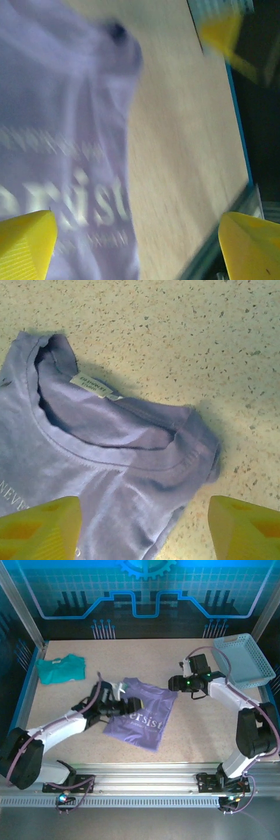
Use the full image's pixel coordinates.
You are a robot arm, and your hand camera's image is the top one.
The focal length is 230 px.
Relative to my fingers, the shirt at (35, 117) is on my left.
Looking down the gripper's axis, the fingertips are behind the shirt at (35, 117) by 0.094 meters.
